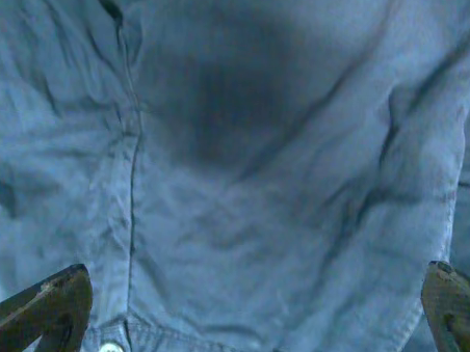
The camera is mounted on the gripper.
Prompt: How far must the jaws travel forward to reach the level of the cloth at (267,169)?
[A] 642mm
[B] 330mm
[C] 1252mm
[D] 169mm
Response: [D] 169mm

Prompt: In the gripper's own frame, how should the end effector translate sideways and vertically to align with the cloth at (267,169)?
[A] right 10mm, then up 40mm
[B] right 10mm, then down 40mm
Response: [B] right 10mm, then down 40mm

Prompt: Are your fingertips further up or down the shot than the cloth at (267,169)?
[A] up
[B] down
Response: [B] down

